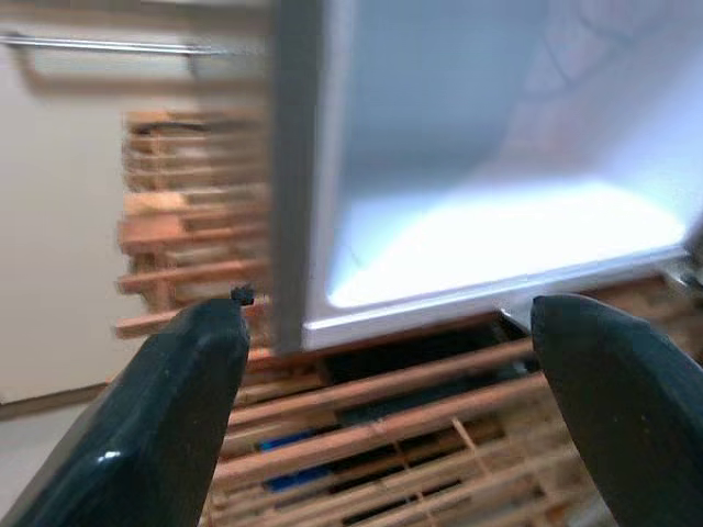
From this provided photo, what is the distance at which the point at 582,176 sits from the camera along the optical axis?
45.2 cm

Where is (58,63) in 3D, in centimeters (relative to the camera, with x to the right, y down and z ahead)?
(-31.3, -21.8, 47.2)

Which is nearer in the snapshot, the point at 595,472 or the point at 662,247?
the point at 595,472

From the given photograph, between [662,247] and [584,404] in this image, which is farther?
[662,247]

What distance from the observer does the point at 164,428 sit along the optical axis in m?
0.061

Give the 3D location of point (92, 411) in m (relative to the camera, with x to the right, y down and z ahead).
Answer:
(-0.035, 0.019, 0.061)

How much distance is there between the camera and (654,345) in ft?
0.234

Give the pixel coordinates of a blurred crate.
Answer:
(186, 243)

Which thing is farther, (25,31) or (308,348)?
(25,31)

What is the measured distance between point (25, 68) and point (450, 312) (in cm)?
50.1

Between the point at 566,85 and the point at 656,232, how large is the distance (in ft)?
0.531

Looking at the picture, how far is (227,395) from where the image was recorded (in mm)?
86

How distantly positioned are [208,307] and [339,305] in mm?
187

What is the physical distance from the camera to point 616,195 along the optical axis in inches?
17.10

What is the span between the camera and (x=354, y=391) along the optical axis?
10.91 inches

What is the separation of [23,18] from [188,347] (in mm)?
538

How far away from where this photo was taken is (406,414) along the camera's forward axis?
262 millimetres

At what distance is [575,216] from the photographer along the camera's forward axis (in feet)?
1.348
